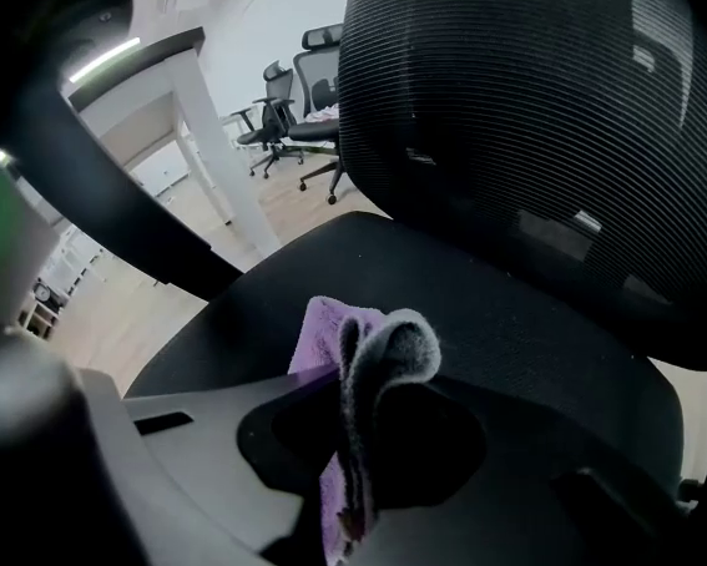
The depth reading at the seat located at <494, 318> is 13 cm.
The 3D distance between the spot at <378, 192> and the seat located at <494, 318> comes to 18 cm.
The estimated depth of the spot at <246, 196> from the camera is 34 cm.
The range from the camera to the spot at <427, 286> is 15 cm.
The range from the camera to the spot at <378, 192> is 20 cm.
